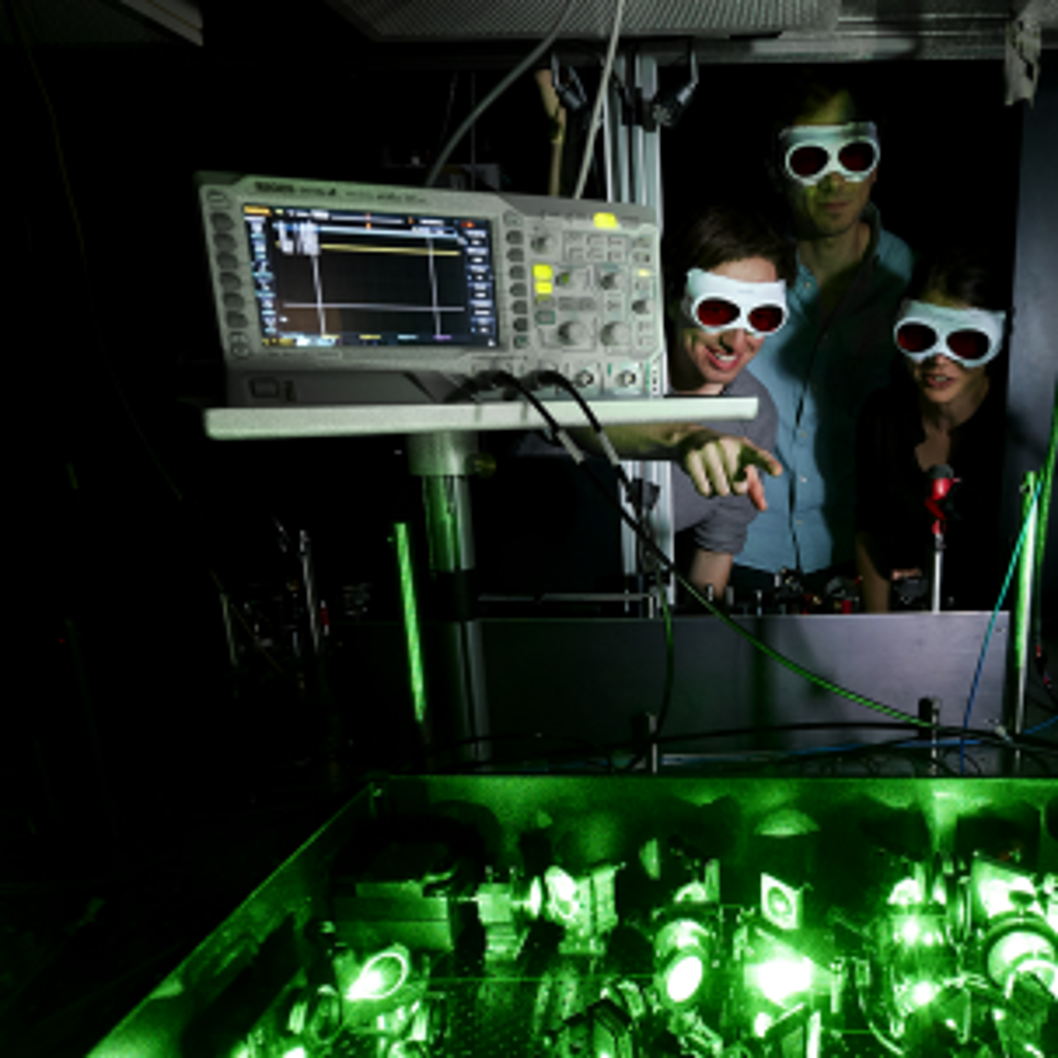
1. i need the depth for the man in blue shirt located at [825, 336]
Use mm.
1592
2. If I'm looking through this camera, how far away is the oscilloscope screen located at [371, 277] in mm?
787
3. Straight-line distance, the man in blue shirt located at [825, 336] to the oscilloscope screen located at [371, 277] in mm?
1080
